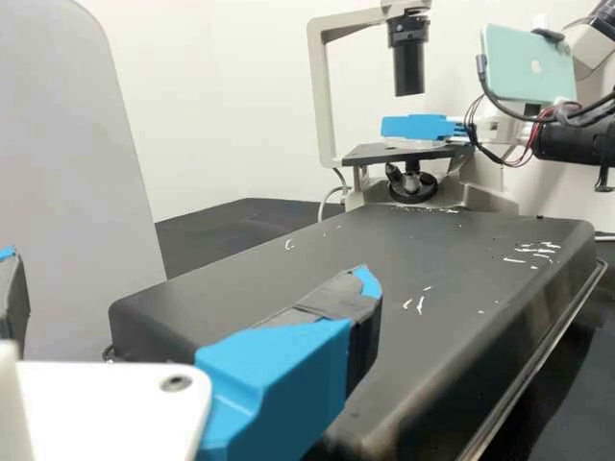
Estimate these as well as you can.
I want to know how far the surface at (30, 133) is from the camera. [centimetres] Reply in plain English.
Judging by eye, the surface at (30, 133) is 31.2 cm from the camera.

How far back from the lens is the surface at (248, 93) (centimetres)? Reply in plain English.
The distance from the camera to the surface at (248, 93) is 111.0 cm.

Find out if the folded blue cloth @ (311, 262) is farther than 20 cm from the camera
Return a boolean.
I don't see any folded blue cloth in this image.

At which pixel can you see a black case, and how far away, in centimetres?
(460, 250), 34.1 cm

